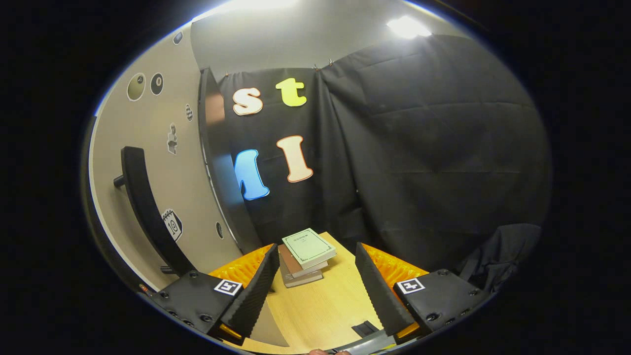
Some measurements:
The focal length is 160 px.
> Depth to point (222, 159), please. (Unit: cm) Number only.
43.0
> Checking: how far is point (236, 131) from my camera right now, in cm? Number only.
76.8
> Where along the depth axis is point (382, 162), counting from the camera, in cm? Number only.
78.0
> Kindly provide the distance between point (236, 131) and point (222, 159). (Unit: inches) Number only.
17.4
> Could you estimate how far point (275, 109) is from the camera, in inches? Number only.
34.4
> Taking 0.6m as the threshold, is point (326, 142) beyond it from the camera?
yes
